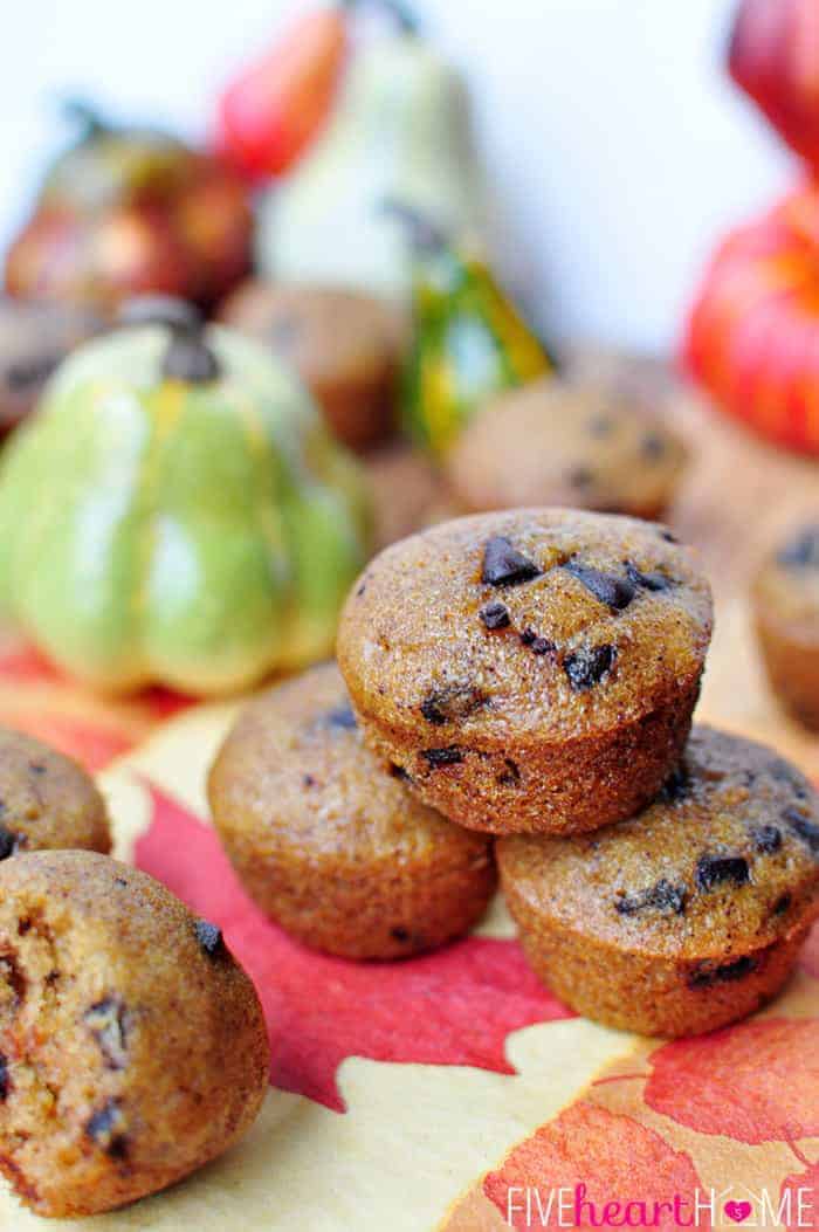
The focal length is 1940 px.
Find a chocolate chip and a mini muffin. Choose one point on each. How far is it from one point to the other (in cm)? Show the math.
Chocolate chip: pixel (109, 1030), depth: about 23.8 cm
Mini muffin: pixel (530, 665), depth: about 25.3 cm
Gap across the image: about 6.9 cm
Depth gap = 25.3 - 23.8 = 1.5 cm
Total distance = sqrt(gap across the image^2 + depth gap^2) = sqrt(6.9^2 + 1.5^2) = 7.1 cm
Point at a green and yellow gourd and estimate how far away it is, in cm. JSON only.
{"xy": [459, 338], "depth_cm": 45.0}
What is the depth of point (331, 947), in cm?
29.1
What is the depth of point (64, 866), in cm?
24.9
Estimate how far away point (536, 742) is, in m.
0.252
